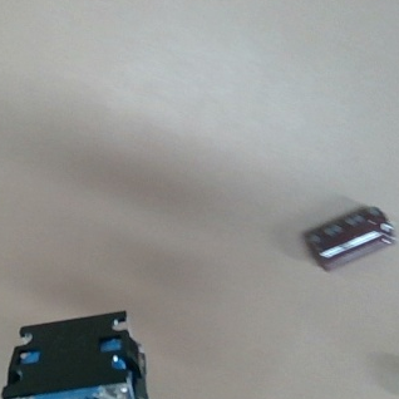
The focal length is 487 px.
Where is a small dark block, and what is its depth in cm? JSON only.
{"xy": [350, 236], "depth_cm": 33.9}
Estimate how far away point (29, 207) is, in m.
0.378
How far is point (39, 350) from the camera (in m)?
0.134
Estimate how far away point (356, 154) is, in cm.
34.5
